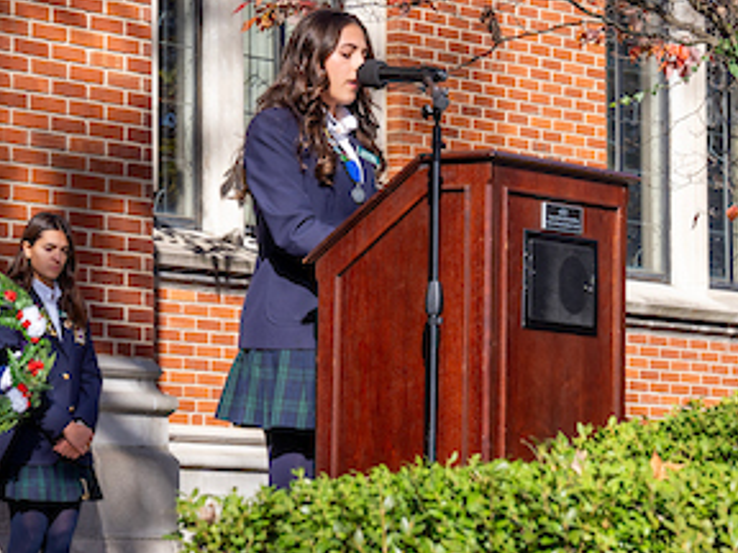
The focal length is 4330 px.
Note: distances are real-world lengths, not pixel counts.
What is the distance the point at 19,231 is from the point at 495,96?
6256 millimetres

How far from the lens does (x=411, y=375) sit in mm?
11395

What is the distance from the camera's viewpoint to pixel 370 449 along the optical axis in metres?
11.6

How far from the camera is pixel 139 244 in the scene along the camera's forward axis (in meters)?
20.2

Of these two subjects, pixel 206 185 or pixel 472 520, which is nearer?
pixel 472 520

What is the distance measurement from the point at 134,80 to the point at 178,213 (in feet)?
8.21

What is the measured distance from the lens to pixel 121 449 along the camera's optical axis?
1956 cm

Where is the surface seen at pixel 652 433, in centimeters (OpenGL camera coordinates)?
(70, -39, -1073)

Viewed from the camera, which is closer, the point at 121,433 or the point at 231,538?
the point at 231,538

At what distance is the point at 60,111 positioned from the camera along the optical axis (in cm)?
1951

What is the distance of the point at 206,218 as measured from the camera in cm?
2245

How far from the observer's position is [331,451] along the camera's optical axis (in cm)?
1183

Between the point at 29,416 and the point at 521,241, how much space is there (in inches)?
219

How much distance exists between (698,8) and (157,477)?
4668 mm

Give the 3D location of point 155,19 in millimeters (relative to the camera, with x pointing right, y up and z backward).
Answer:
(-1014, 1221, -20501)

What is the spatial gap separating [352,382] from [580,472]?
8.62 feet

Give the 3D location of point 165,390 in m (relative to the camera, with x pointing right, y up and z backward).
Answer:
(-1.01, -0.57, -21.46)

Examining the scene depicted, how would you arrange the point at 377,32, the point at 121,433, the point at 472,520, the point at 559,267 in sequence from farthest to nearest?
the point at 377,32 > the point at 121,433 > the point at 559,267 > the point at 472,520

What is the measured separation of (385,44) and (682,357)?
4042 millimetres

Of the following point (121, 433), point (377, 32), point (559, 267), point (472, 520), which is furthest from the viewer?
point (377, 32)

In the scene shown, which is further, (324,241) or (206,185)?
(206,185)

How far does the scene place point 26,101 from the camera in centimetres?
1927

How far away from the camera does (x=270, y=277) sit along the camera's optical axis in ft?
40.7
